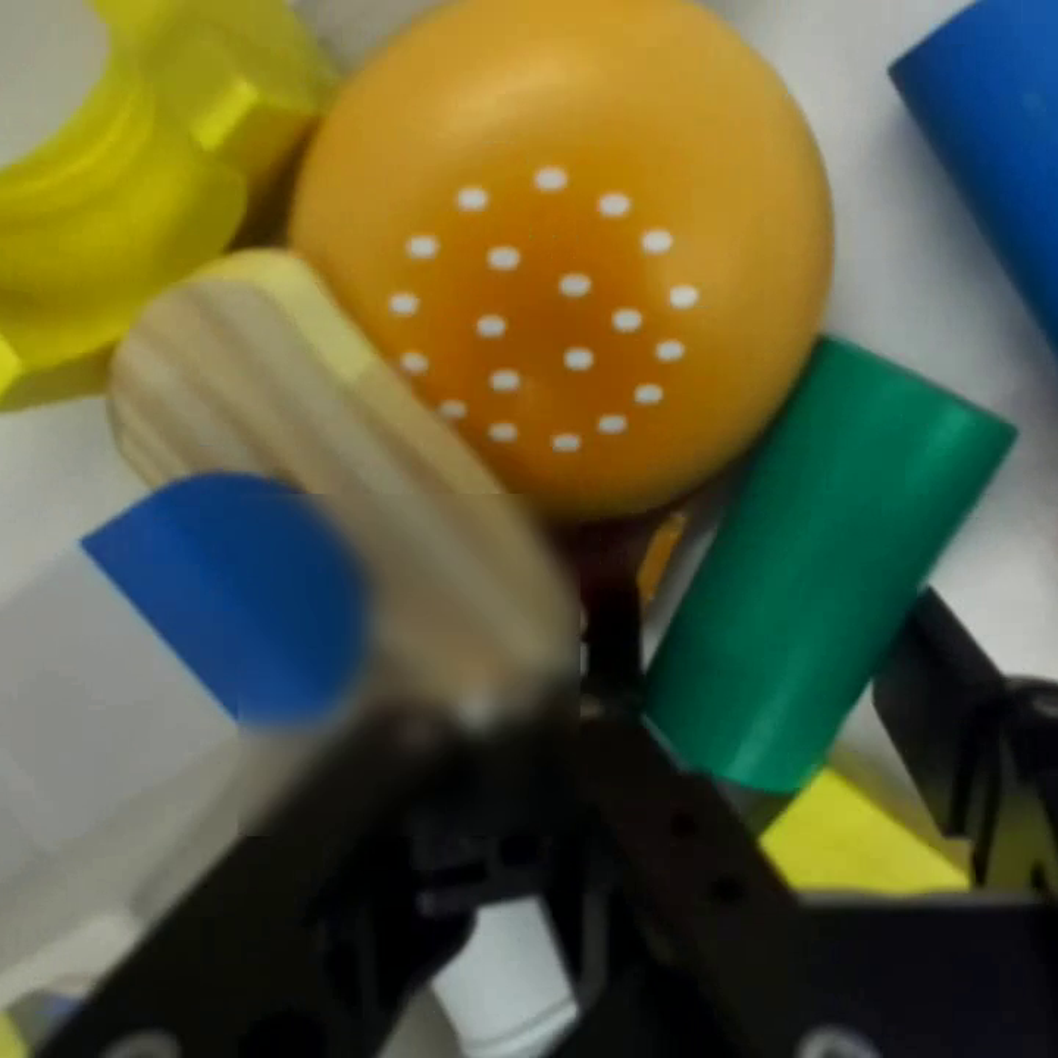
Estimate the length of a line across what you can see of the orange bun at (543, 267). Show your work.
Real span ≈ 5.7 cm
Endpoints: (412, 387), (766, 64)
Apparent span = √((766 − 412)² + (387 − 64)²) = 479 px
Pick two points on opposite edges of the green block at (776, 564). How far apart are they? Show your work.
Real span ≈ 3.0 cm
Endpoints: (712, 526), (894, 634)
Apparent span = √((894 − 712)² + (634 − 526)²) = 212 px
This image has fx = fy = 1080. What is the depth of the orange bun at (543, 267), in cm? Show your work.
Depth = focal length × real span / apparent span = 1080 × 5.7 / 479 = 12.9 cm
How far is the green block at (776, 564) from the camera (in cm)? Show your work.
Depth = focal length × real span / apparent span = 1080 × 3.0 / 212 = 15.3 cm
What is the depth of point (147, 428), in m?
0.145
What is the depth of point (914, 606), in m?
0.155
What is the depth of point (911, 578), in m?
0.150
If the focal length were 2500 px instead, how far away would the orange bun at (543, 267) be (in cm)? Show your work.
Depth = focal length × real span / apparent span = 2500 × 5.7 / 479 = 29.7 cm
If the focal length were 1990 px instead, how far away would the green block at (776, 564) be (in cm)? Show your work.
Depth = focal length × real span / apparent span = 1990 × 3.0 / 212 = 28.2 cm
